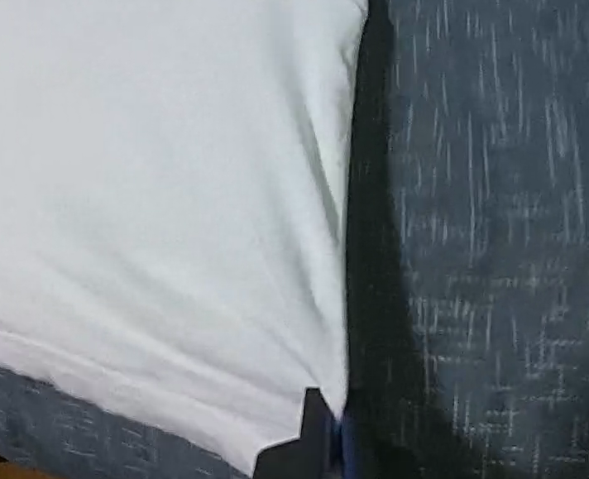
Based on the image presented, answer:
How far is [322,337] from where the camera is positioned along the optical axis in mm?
141

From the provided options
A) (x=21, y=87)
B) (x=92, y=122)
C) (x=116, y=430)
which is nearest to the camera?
(x=116, y=430)

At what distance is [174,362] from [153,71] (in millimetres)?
136

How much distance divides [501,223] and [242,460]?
4.44 inches

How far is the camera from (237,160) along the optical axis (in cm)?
18.7

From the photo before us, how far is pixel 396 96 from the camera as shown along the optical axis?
0.597 feet

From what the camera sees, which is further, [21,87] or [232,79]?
[21,87]

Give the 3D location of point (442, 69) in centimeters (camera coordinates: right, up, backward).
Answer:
(5.4, 6.4, -17.7)

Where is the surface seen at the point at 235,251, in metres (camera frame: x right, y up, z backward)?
(-0.020, -0.004, -0.173)

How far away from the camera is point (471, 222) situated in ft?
0.503

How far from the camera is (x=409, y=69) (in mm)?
183

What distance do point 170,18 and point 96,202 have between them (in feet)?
0.330

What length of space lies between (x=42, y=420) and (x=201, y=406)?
0.327 feet

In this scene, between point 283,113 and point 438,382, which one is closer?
point 438,382

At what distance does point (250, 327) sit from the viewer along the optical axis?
16.1 centimetres

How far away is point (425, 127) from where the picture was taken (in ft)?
0.564

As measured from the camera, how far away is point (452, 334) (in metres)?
0.146

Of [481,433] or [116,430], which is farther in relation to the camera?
[116,430]

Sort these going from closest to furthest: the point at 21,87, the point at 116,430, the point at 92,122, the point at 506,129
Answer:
1. the point at 506,129
2. the point at 116,430
3. the point at 92,122
4. the point at 21,87

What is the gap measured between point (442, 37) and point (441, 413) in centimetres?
13.9

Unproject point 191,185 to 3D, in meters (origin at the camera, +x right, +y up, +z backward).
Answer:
(-0.040, 0.021, -0.192)

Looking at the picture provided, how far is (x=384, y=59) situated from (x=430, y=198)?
0.212ft

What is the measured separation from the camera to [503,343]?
138 millimetres
